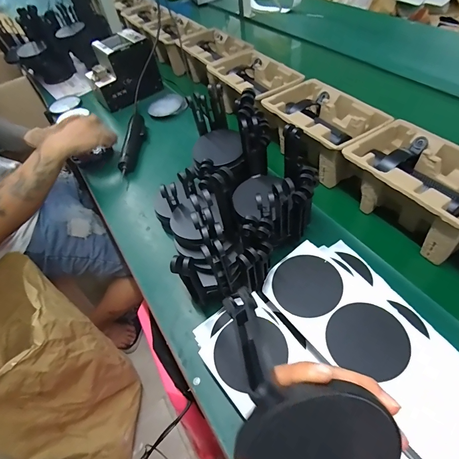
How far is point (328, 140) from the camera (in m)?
0.61
